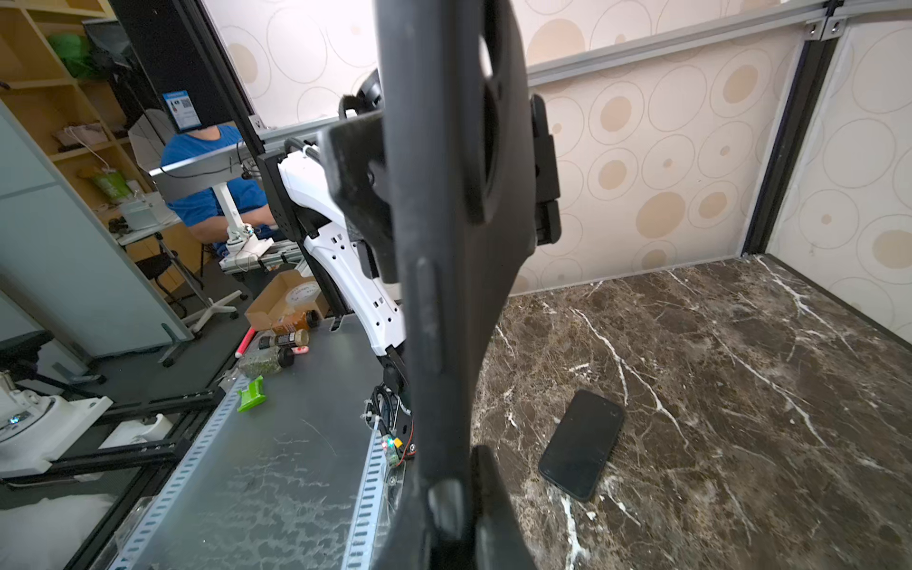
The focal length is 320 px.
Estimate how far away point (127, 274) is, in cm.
200.1
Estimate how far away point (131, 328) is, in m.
2.218
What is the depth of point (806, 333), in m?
0.530
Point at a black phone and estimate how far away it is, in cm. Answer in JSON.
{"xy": [582, 443], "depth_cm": 45.7}
